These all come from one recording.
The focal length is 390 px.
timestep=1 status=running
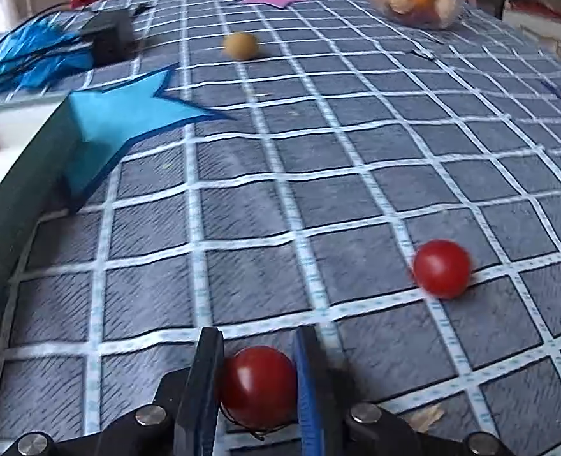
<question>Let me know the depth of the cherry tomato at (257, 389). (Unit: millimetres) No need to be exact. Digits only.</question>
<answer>100</answer>
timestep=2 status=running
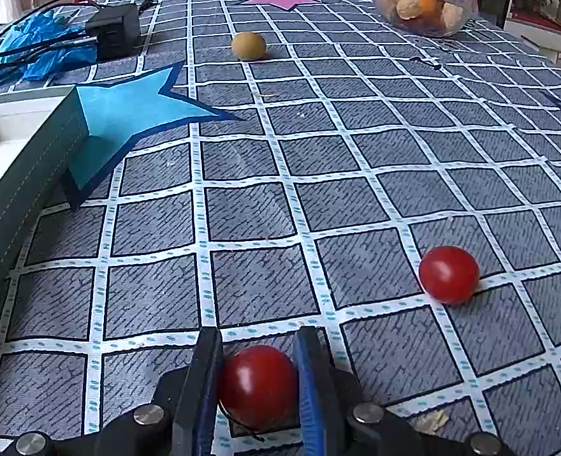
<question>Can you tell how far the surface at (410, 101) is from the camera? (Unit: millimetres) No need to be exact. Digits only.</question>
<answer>256</answer>
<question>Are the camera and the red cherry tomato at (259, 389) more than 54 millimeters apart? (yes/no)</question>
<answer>yes</answer>
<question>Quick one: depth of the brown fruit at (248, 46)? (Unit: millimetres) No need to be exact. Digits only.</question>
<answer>282</answer>
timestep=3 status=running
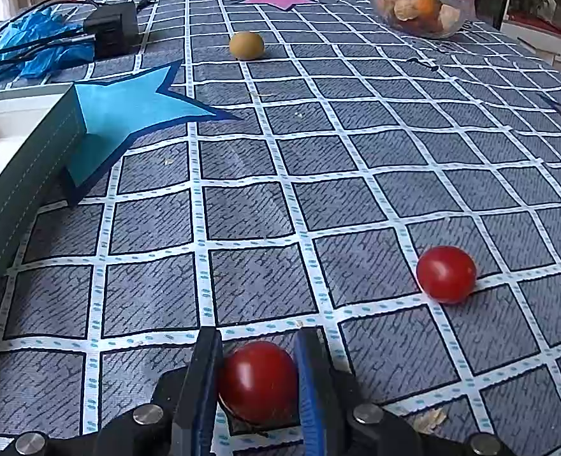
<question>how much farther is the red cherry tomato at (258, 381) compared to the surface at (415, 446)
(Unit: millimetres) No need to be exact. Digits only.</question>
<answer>34</answer>
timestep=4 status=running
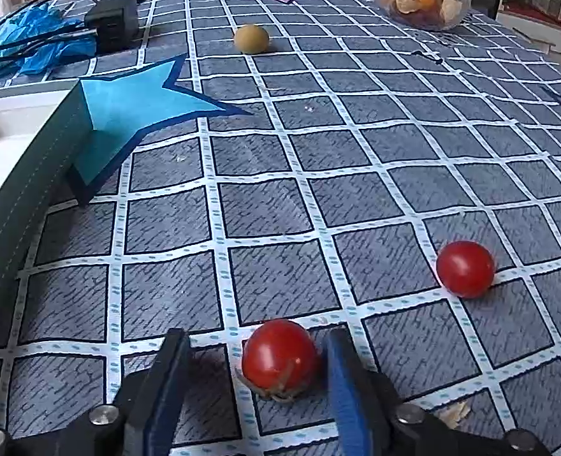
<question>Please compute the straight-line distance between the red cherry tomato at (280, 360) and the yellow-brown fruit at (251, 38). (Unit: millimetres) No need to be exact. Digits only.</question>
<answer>254</answer>
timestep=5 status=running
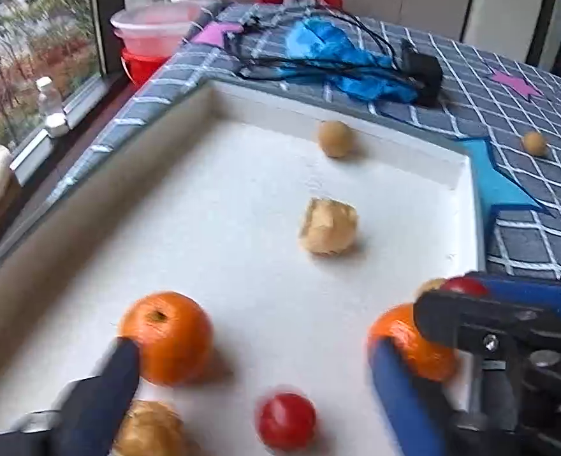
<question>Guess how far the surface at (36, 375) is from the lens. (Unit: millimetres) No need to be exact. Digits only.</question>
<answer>139</answer>
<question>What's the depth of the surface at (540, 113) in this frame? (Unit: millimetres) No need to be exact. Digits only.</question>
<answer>417</answer>
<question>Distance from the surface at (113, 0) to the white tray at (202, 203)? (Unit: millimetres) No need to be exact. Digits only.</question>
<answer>1192</answer>
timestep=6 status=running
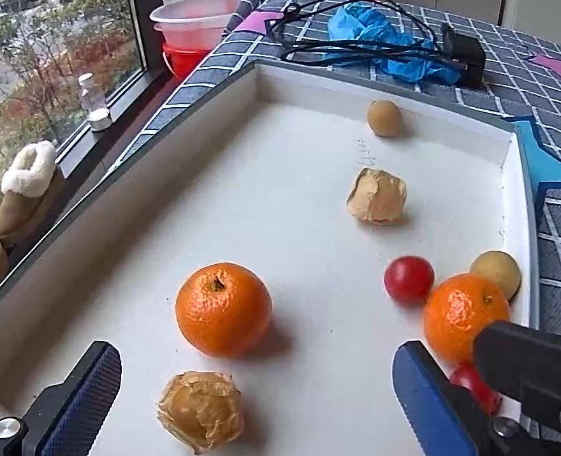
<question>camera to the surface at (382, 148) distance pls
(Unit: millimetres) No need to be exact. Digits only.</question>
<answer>257</answer>
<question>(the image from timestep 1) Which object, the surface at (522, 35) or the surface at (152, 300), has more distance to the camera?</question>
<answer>surface at (522, 35)</answer>
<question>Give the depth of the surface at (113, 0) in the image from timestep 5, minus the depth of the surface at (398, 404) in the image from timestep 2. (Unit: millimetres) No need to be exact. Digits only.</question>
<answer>923</answer>
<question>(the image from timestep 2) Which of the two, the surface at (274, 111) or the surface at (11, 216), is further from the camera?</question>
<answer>surface at (274, 111)</answer>
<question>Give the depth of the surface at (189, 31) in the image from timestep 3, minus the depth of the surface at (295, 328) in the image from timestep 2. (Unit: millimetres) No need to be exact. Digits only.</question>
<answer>216</answer>
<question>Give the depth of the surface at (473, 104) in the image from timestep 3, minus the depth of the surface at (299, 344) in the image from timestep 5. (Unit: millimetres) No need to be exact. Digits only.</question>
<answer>96</answer>
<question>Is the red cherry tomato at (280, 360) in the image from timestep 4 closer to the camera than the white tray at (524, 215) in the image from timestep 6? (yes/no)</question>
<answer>yes</answer>
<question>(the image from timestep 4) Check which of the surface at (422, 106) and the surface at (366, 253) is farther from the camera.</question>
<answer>surface at (422, 106)</answer>
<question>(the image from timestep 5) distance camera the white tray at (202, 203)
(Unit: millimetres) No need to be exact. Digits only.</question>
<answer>227</answer>
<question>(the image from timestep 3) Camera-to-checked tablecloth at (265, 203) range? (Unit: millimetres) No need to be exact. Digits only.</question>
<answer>175</answer>
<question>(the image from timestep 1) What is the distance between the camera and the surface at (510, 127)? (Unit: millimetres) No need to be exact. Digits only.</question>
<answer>229</answer>
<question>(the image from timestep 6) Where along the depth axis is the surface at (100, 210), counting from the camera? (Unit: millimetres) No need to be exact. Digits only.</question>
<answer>184</answer>
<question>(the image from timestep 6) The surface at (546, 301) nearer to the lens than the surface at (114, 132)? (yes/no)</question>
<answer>yes</answer>
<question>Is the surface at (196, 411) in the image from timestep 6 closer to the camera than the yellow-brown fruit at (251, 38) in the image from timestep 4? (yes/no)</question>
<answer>yes</answer>
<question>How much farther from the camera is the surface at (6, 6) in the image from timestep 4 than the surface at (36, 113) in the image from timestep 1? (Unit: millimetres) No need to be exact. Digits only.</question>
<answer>868</answer>
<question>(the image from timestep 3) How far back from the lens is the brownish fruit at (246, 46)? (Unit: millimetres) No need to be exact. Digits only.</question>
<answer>282</answer>
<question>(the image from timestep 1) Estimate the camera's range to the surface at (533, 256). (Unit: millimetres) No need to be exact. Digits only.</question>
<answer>152</answer>
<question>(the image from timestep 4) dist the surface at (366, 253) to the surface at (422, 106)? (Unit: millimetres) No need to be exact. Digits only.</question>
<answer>144</answer>
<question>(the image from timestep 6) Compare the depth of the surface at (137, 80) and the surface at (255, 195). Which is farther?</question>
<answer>surface at (137, 80)</answer>
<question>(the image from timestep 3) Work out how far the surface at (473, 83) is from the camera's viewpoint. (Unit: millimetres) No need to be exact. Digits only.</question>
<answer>298</answer>
